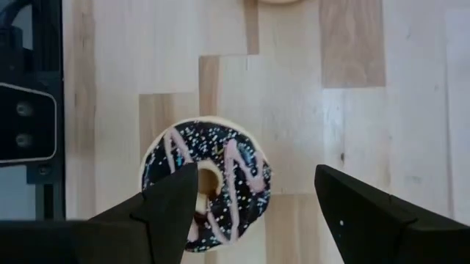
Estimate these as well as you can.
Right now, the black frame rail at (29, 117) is 136 millimetres from the gripper tips.
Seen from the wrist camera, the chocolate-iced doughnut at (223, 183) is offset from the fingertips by 18 millimetres to the left.
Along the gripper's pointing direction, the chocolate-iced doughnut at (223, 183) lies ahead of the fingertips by 23 millimetres.
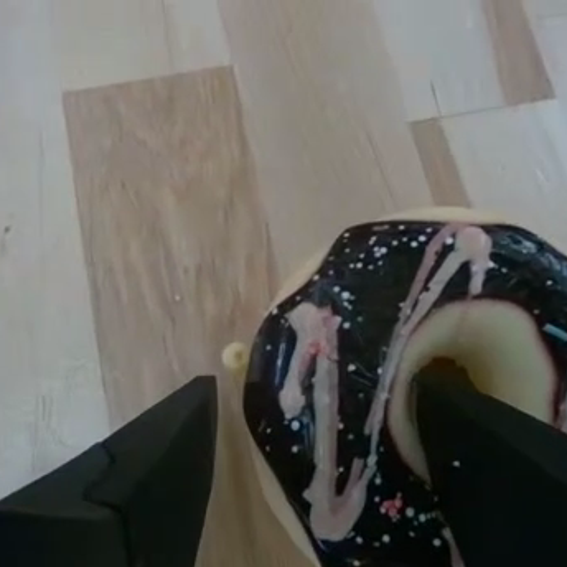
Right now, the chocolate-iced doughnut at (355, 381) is 14 millimetres from the gripper tips.
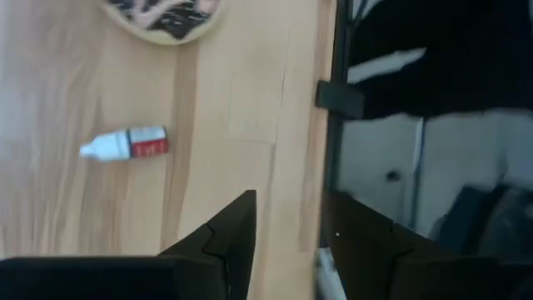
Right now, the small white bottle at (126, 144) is 122 millimetres from the gripper tips.
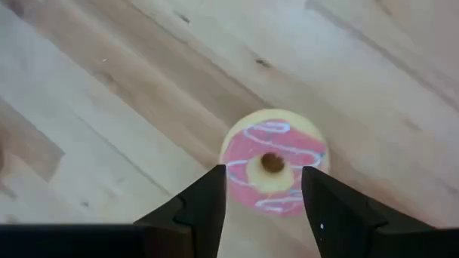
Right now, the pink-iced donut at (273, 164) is 76 millimetres from the gripper tips.
